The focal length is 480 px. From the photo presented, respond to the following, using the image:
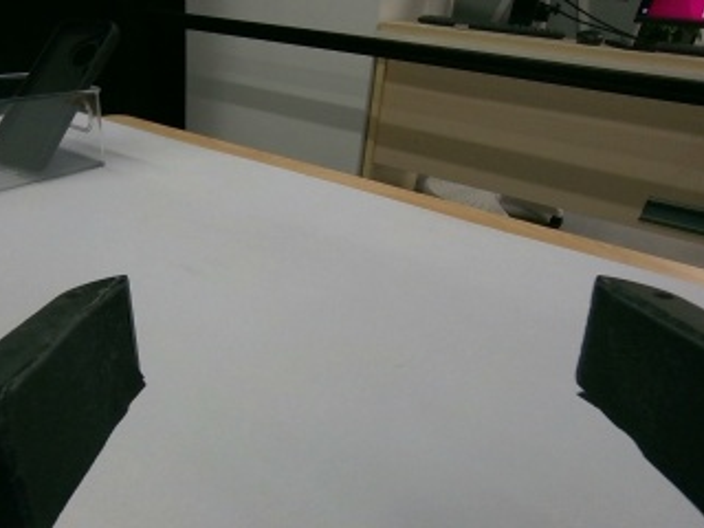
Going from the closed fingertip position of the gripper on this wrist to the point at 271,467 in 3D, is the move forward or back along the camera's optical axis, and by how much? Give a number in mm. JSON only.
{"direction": "forward", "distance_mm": 75}

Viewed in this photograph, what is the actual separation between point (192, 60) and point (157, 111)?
39.6cm

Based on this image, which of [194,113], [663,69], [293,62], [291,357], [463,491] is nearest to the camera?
[463,491]

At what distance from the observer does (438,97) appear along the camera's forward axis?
1.45 meters

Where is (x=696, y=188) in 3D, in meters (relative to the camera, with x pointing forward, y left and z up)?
(1.261, -0.858, 0.190)

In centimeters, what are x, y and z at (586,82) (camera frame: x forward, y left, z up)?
(98.3, -46.2, 36.1)

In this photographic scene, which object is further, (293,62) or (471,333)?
(293,62)

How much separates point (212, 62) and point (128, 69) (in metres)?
0.46

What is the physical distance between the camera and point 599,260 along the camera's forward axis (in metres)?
0.40

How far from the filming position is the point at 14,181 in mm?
383

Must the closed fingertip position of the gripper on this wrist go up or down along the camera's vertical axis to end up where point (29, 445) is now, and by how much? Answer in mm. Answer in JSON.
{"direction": "down", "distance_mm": 17}

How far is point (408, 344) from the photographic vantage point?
27.0 centimetres

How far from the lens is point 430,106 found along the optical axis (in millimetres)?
1468

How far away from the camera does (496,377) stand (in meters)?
0.26

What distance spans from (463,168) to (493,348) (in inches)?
51.31

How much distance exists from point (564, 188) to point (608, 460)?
131.8 centimetres

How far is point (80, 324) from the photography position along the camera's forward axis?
71 mm

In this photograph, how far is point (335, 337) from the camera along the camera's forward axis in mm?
266

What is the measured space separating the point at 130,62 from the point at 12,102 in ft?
3.62

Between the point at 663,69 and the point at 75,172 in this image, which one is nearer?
the point at 75,172

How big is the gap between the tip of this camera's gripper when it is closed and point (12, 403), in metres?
0.07

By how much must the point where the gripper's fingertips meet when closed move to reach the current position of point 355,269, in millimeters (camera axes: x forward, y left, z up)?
(225, -2, 3)

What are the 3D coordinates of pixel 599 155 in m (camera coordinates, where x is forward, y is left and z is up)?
(1.326, -0.657, 0.291)

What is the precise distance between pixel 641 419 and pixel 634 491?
6.01 inches

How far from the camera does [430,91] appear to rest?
1.45 metres

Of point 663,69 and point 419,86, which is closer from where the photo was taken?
point 663,69

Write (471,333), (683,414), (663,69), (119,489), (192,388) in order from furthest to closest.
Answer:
1. (663,69)
2. (471,333)
3. (192,388)
4. (119,489)
5. (683,414)
